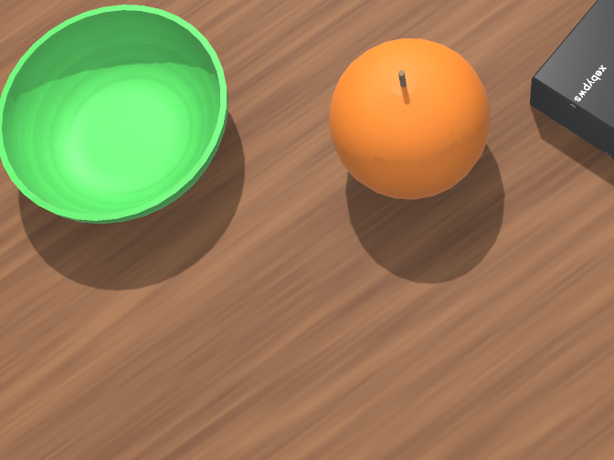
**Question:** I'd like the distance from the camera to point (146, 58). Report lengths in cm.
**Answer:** The depth is 52.2 centimeters.

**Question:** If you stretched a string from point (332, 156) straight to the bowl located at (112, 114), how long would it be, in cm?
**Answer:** approx 11.2 centimeters

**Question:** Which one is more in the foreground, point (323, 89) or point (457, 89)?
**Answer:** Point (457, 89) is nearer the lens.

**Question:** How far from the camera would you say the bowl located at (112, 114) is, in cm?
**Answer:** 52.1 centimeters.

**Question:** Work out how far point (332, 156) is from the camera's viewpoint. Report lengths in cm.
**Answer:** Approximately 49.8 centimeters.

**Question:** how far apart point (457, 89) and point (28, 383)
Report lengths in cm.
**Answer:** About 23.3 centimeters.

